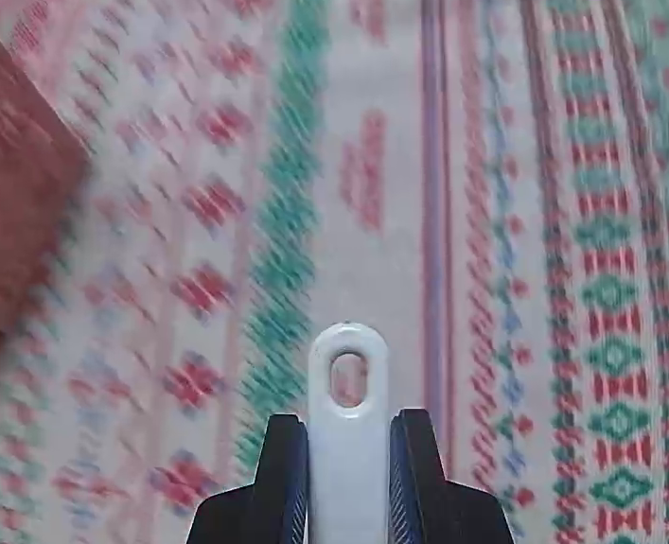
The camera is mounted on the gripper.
(1) depth from camera for the point at [227, 536]
Give it in cm. No need to be exact.
Solution: 8 cm
(2) What distance is the point at [665, 15] from the camera at? Give it in cm. No need to be exact.
Solution: 20 cm
(3) How far off is the point at [92, 462] from the point at [227, 536]? Give it in cm. No need to be exact.
Solution: 12 cm
(4) How far from the camera would you say the point at [237, 205] is? Give it in cm. No need to be exact.
Solution: 20 cm
